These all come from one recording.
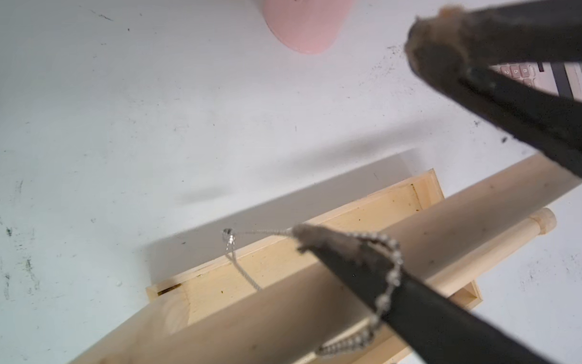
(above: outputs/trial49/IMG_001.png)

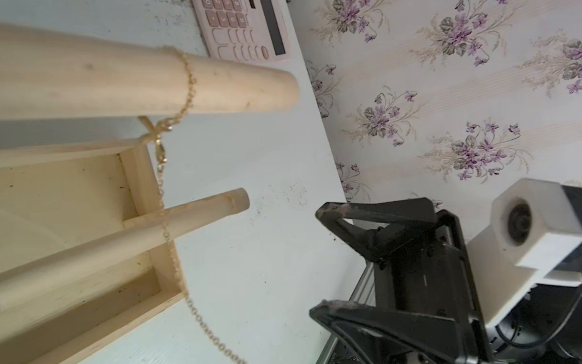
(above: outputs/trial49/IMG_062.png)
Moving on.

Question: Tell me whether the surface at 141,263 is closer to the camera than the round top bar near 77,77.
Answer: No.

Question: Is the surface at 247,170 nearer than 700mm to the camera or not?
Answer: Yes.

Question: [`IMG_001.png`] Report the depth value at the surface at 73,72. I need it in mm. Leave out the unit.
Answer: 313

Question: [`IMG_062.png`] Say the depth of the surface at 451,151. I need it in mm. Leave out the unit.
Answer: 644

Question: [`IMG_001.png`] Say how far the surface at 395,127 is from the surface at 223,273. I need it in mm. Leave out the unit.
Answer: 256

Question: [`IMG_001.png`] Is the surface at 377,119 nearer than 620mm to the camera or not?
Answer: Yes.

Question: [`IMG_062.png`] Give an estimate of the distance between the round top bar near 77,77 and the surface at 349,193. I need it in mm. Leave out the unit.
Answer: 747

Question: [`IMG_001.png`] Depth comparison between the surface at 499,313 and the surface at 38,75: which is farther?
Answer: surface at 499,313

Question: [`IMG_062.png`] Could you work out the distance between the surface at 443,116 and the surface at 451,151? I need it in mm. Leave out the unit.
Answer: 72

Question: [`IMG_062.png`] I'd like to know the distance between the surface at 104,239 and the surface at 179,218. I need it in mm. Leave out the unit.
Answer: 43

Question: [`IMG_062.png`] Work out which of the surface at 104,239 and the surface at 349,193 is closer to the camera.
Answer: surface at 104,239

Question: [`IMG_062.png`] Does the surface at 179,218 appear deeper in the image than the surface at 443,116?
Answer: No.

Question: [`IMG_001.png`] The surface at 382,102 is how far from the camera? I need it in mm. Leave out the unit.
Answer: 395

